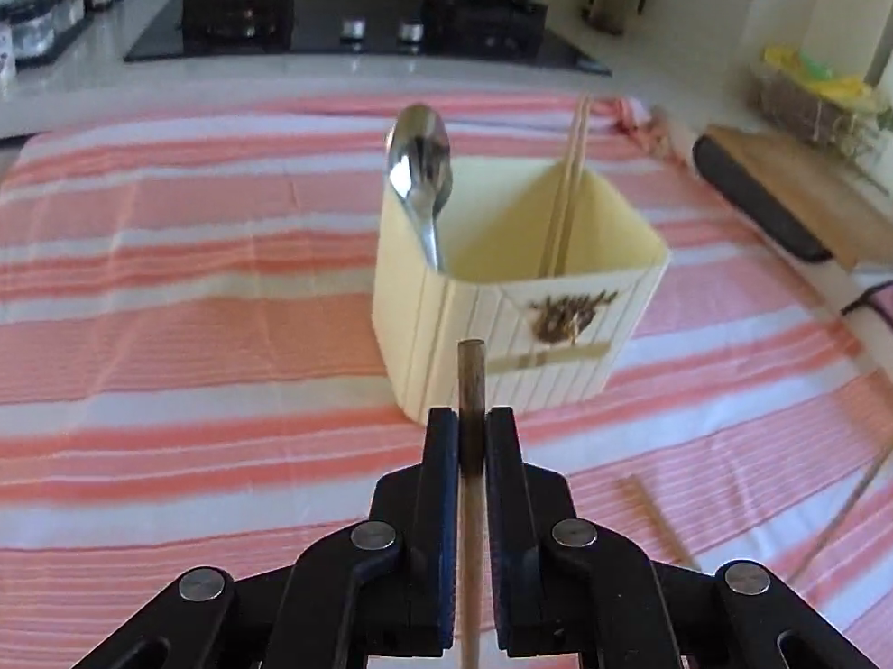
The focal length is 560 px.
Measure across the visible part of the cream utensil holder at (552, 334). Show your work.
Actual size: about 19.0 cm
Edges: (374, 296), (664, 270)
Apparent size = sqrt((664 - 374)^2 + (296 - 270)^2) = 291 px
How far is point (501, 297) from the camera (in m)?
0.29
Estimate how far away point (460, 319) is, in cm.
29.2
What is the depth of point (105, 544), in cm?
24.0
